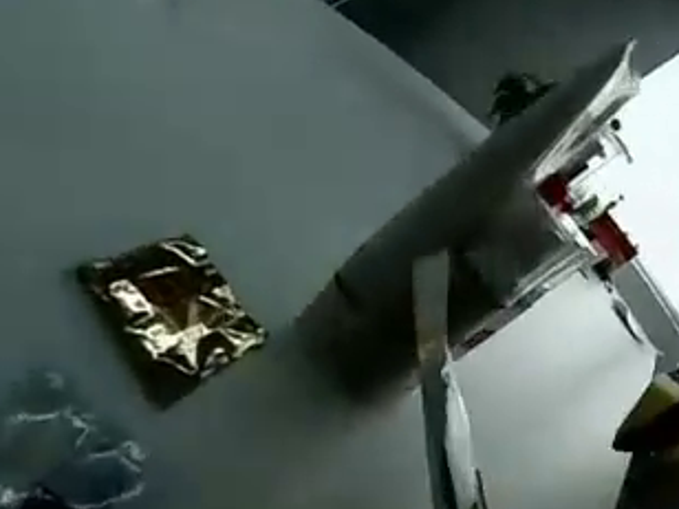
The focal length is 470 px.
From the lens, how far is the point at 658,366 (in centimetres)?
196.0

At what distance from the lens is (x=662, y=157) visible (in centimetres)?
209.1

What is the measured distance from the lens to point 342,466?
0.577ft

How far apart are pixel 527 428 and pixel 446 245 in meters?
0.20

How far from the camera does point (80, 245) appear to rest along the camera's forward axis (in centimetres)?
16.5

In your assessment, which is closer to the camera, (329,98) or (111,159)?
(111,159)

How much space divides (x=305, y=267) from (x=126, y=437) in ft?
0.48

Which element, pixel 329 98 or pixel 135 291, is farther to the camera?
pixel 329 98

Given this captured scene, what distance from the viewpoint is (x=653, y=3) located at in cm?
208.3

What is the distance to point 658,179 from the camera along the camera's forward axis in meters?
2.10

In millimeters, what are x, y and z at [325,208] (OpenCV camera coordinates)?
(-11, -32, 321)

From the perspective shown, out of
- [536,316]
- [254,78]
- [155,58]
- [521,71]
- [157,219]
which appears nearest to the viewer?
[157,219]

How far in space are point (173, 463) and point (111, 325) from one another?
5.4 cm

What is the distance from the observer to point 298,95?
0.45 metres

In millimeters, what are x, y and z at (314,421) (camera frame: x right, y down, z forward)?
(-12, 68, 184)

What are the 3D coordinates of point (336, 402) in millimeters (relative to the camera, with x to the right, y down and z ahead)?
(-3, 65, 201)

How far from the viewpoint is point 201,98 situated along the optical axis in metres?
0.31

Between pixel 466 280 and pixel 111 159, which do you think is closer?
pixel 466 280

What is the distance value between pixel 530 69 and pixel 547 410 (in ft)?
8.87

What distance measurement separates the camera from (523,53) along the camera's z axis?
2554 mm

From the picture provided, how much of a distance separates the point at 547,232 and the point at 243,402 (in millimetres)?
133

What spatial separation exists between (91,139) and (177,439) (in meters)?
0.16

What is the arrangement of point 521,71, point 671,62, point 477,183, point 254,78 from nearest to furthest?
point 477,183, point 254,78, point 671,62, point 521,71
